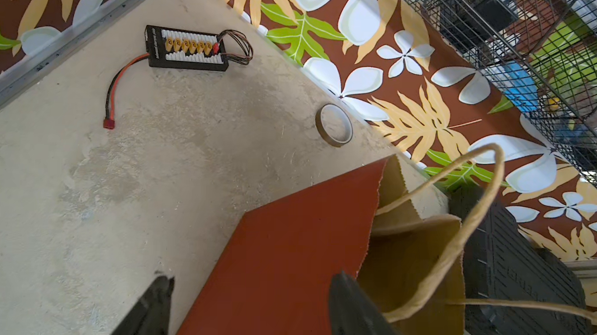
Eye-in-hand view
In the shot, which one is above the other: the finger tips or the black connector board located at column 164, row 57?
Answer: the black connector board located at column 164, row 57
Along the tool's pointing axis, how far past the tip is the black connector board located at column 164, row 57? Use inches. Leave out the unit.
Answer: 16
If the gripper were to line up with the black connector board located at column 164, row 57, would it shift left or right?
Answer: left
